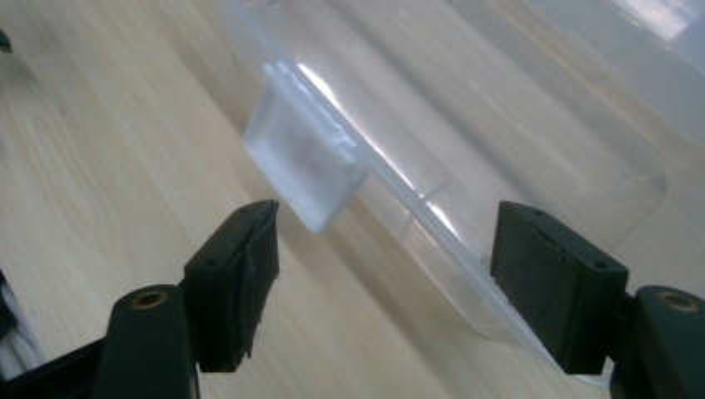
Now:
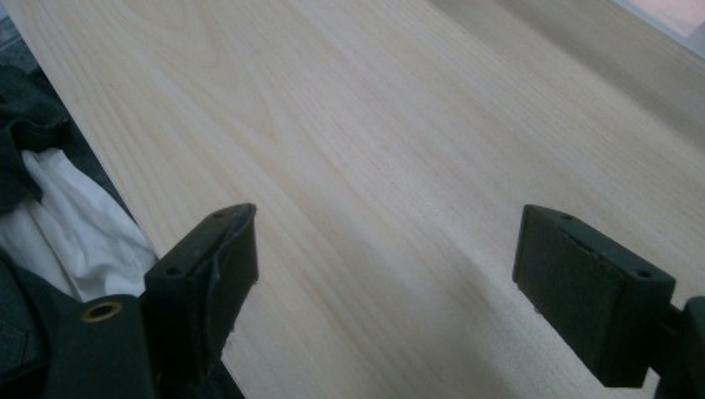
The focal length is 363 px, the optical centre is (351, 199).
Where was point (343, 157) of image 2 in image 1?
hidden
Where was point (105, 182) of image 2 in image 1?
hidden
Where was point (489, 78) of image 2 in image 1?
[314, 305]
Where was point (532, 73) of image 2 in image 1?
[342, 301]
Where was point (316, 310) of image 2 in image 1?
out of view
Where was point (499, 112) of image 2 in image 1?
[316, 332]
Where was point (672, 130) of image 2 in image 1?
[420, 349]
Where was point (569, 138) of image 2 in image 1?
[356, 354]
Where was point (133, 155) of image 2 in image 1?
hidden
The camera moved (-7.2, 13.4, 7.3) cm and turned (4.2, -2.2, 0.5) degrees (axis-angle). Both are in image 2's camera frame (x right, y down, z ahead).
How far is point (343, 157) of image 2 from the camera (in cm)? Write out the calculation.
In image 1: hidden, so can't triangulate
Estimated depth ~ 14.0 cm
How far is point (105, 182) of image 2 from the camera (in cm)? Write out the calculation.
In image 1: hidden, so can't triangulate
Estimated depth ~ 23.5 cm
